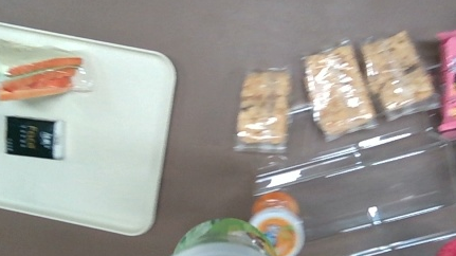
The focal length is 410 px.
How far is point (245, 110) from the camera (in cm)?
52.0
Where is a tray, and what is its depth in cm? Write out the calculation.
Position in the image: (105, 184)
Endpoints: (16, 210), (50, 33)
Size in the image = √((50 - 16)² + (210 - 33)²) = 180 px
True size ≈ 26.7 cm
Distance from the camera = focal length · true size / size in the image = 410 · 26.7 / 180 = 60.8 cm
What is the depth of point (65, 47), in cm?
56.1
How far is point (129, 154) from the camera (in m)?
0.58
